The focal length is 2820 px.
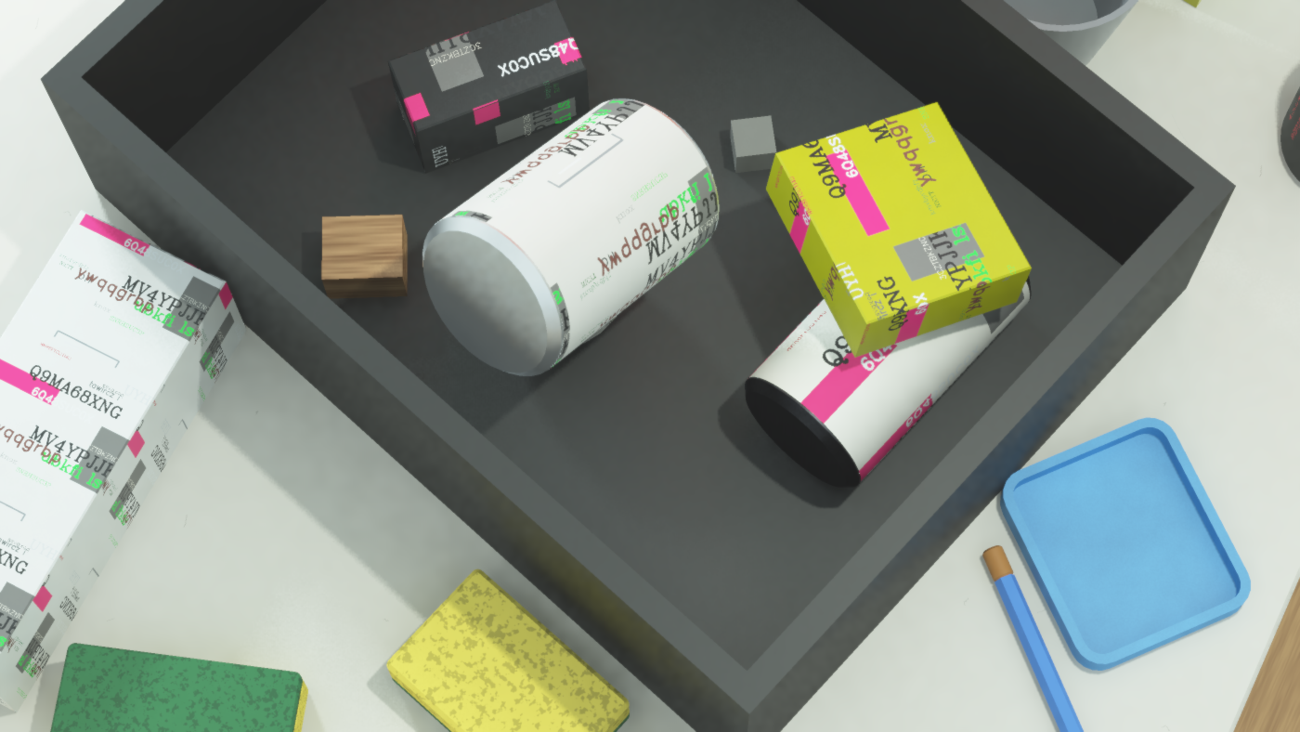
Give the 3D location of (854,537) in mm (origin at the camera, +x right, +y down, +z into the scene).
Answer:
(90, 75, 1238)

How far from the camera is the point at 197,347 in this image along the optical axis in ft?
4.004

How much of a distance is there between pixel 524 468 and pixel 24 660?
23.0 cm

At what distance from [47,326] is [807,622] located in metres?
0.355

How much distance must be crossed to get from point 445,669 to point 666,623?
133 millimetres

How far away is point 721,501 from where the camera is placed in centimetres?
124.4

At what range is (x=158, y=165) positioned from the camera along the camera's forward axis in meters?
1.172

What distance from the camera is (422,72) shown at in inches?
49.60

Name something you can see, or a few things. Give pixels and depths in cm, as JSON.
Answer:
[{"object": "sponge", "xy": [501, 669], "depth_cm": 119.7}]

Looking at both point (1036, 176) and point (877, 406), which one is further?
point (1036, 176)

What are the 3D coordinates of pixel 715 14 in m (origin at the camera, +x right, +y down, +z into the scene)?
(0.031, -0.164, 1.322)

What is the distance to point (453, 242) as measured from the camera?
1.124m

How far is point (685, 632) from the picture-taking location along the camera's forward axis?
110.5 cm

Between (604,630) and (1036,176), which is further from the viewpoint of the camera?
(1036,176)

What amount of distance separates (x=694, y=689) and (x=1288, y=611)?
1.081 m

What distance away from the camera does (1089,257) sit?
1280 millimetres

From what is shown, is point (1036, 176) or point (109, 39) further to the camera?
point (1036, 176)

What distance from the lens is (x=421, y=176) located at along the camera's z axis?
129.6 centimetres
